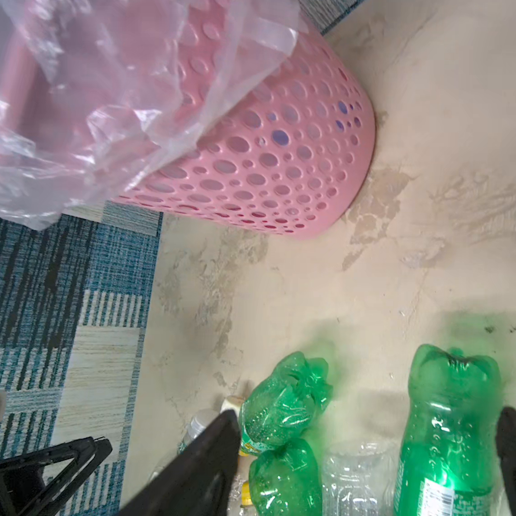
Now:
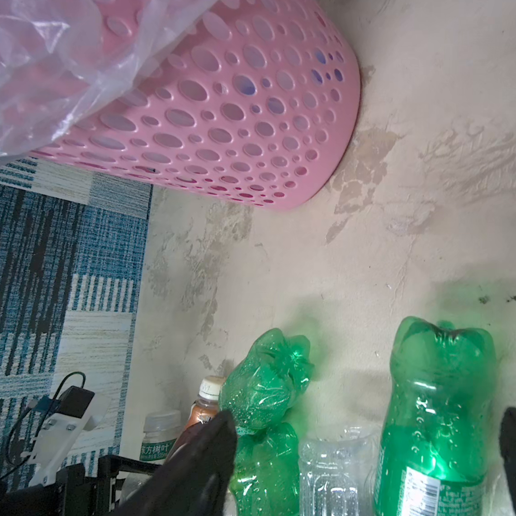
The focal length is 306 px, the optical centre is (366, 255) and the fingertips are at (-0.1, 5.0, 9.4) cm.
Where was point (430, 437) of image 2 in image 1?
[443, 452]
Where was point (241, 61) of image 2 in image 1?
[279, 118]
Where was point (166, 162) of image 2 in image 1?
[207, 202]
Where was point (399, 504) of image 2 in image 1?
[418, 511]
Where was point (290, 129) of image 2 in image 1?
[315, 171]
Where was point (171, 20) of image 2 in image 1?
[230, 92]
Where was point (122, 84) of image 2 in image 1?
[187, 145]
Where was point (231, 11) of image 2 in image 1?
[274, 78]
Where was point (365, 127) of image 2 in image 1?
[379, 167]
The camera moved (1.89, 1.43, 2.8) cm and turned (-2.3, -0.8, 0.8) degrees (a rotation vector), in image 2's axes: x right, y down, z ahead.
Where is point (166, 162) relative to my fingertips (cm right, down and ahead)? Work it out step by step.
In image 1: (207, 202)
Lens distortion: small
Corrected for the turn = (207, 202) rotated by (2.3, 0.8, -0.8) degrees = (210, 192)
Parallax in x = 210 − 166 = 44 px
Pixels from centre = 210 − 366 = -156 px
Depth = (focal length × move right − pixels from centre × move ahead) ÷ parallax = (306 × 1.89 − (-156) × 2.8) ÷ 44 = (578.34 − (-436.8)) ÷ 44 = 1015.14 ÷ 44 = 23.1 cm
Right of the camera ≈ -15.1 cm
Down from the camera ≈ -6.7 cm
From the fingertips = (right, down, depth) − fingertips = (-15.1, -6.7, 23.1) − (-0.1, 5.0, 9.4) = (-15.0, -11.7, 13.7) cm
Between the fingers? no
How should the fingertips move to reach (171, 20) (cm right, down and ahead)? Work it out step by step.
In image 1: (230, 92)
Lens distortion: small
Corrected for the turn = (230, 92) rotated by (2.3, 0.8, -0.8) degrees = (230, 79)
Parallax in x = 230 − 171 = 59 px
Pixels from centre = 230 − 366 = -136 px
Depth = (focal length × move right − pixels from centre × move ahead) ÷ parallax = (306 × 1.89 − (-136) × 2.8) ÷ 59 = (578.34 − (-380.8)) ÷ 59 = 959.14 ÷ 59 = 16.3 cm
Right of the camera ≈ -10.4 cm
Down from the camera ≈ -11.8 cm
From the fingertips = (right, down, depth) − fingertips = (-10.4, -11.8, 16.3) − (-0.1, 5.0, 9.4) = (-10.3, -16.8, 6.9) cm
Between the fingers? no
